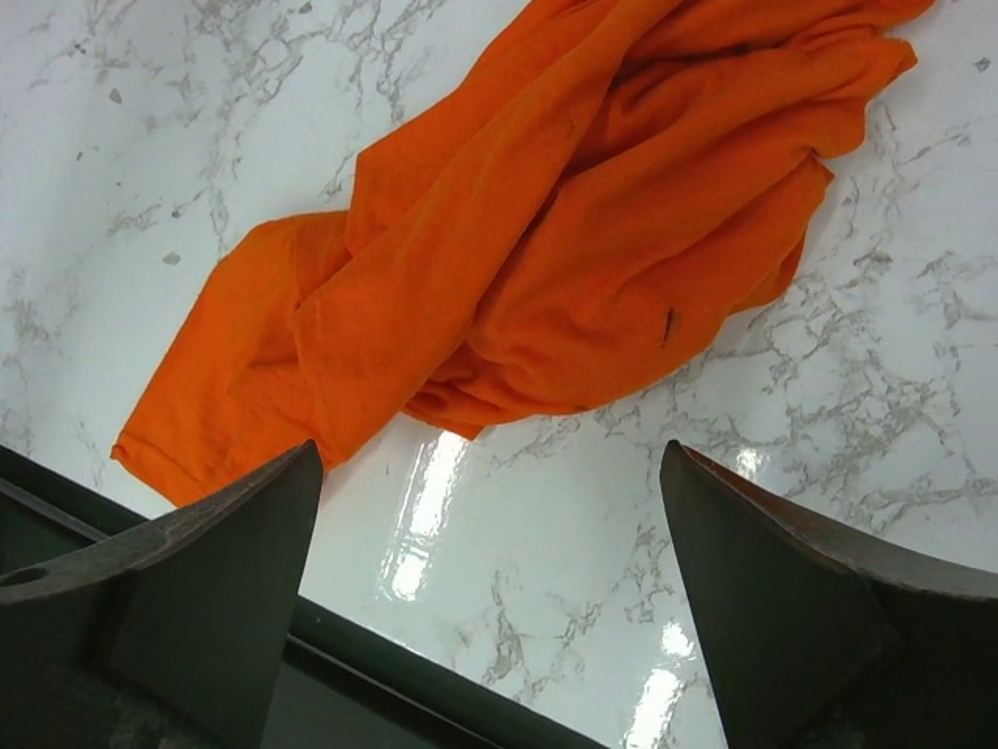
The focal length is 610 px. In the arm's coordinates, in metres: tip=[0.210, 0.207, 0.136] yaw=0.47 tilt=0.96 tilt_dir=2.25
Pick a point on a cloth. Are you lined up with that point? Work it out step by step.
Cloth: pixel (549, 241)
Spot straight below the gripper: (573, 440)
Gap right in the image ≈ 0.004 m
Gap up in the image ≈ 0.071 m
Image right, in the arm's axes = (cos(yaw), sin(yaw)) = (cos(0.47), sin(0.47)) = (0.892, 0.453)
Image up, in the arm's axes = (-sin(yaw), cos(yaw)) = (-0.453, 0.892)
Move = gap right · image right + gap up · image up = 0.004 · (0.892, 0.453) + 0.071 · (-0.453, 0.892) = (-0.029, 0.065) m
New position = tip + move = (0.210, 0.207) + (-0.029, 0.065) = (0.181, 0.272) m
Distance to move = √((-0.029)² + 0.065²) = 0.071 m
Lined up (within 0.02 m)? 0.071 ≥ 0.02, so no
